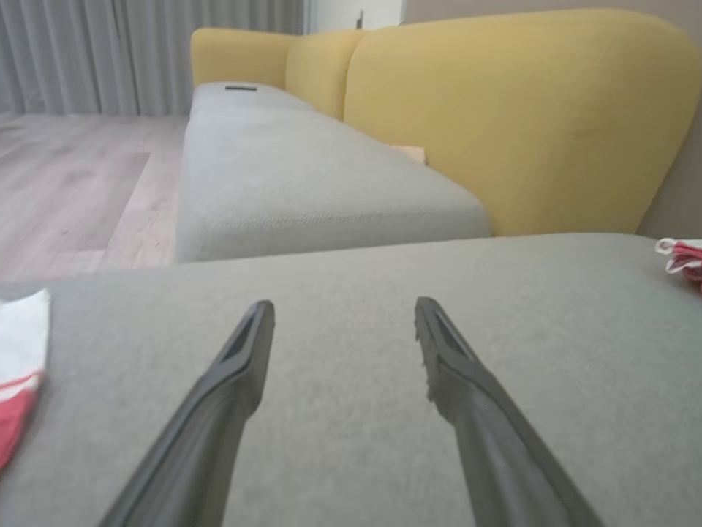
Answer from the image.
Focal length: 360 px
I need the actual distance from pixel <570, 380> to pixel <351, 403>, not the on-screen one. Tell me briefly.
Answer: Looks like 5.6 in.
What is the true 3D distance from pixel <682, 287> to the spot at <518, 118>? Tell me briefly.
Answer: Straight line: 17.1 in.
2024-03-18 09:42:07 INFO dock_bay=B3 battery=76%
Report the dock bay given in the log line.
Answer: B3
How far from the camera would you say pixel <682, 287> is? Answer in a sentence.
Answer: That's 14.6 in.
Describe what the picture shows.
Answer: A gripper's two dark fingers reach over a grey cushioned surface, with a long grey and yellow sofa, pieces of red and white cloth, a pale wood-look floor and grey curtains in view.
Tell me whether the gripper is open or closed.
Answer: The gripper is open.
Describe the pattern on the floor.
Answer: Pale wood-grain planks
